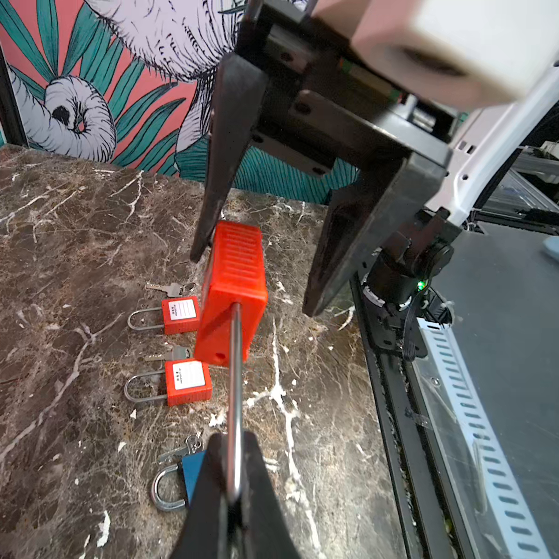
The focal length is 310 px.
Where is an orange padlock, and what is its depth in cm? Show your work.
Location: (234, 272)
Edge pixels: (220, 365), (248, 225)
Span in the image = √((248 - 220)² + (365 - 225)²) = 143 px
Real span ≈ 5.4 cm
Depth = focal length · real span / span in the image = 310 · 5.4 / 143 = 11.7 cm
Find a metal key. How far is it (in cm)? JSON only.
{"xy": [194, 443], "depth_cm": 29.7}
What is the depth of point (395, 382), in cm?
37.6
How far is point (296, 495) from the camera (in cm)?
28.0
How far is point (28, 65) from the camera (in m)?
0.636
